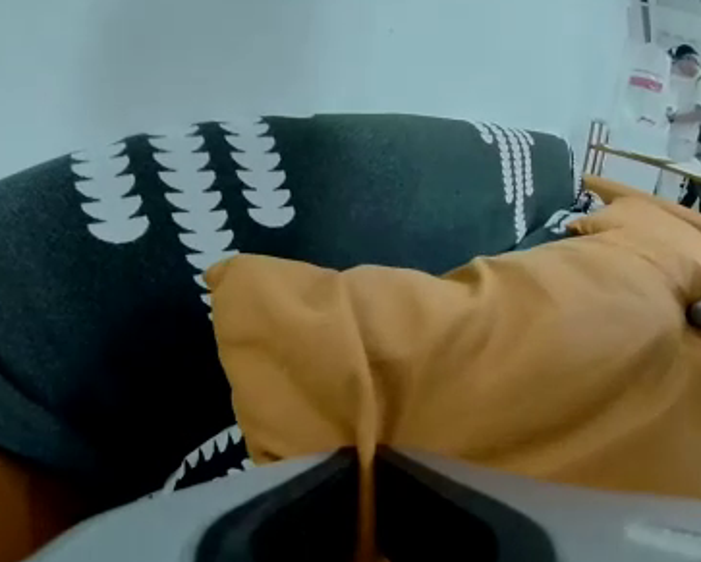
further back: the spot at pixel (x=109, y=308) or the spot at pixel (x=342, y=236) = spot at pixel (x=342, y=236)
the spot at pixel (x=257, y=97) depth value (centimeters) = 28.6
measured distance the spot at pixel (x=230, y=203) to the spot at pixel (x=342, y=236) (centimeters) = 12.5
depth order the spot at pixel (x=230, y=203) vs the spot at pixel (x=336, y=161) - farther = spot at pixel (x=336, y=161)
